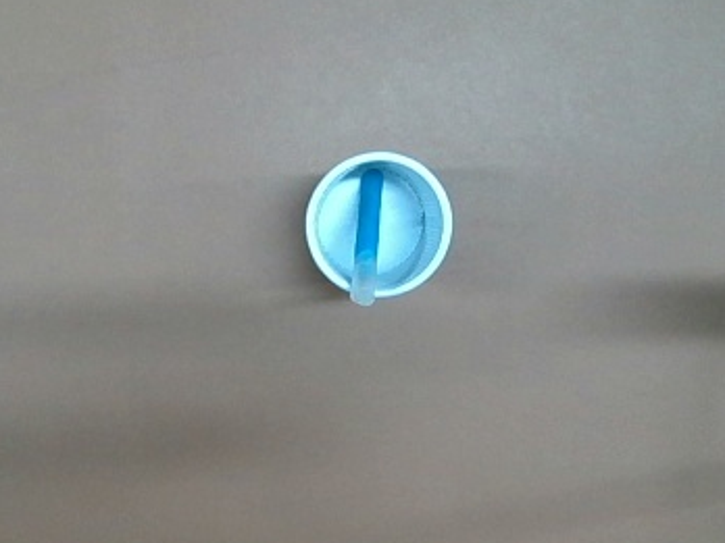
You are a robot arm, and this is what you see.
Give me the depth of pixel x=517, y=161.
The camera is 60.7cm from pixel x=517, y=161.
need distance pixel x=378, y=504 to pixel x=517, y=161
Roughly 28.2cm in a straight line.
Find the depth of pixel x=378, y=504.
I'd say 62.8cm.
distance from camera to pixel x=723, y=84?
That's 60.9cm.
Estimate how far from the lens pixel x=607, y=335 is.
Looks like 62.4cm.
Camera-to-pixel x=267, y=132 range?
I'd estimate 59.3cm.
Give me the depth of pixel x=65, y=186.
58.7cm.
